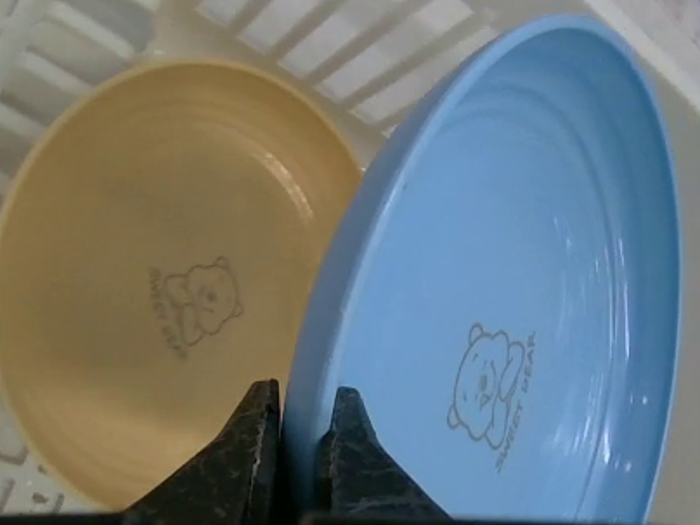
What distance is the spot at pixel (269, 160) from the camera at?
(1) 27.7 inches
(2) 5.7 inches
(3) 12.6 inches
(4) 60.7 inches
3
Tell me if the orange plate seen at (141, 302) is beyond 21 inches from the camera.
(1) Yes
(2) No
2
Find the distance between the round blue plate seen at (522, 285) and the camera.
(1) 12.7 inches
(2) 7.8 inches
2
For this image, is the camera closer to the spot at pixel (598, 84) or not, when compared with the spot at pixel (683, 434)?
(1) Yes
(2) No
1
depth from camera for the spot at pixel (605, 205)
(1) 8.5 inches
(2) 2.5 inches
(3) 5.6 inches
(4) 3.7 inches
1
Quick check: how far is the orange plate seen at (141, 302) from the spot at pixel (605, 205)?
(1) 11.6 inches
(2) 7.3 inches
2
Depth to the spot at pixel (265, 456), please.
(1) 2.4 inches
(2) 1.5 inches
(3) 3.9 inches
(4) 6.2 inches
3
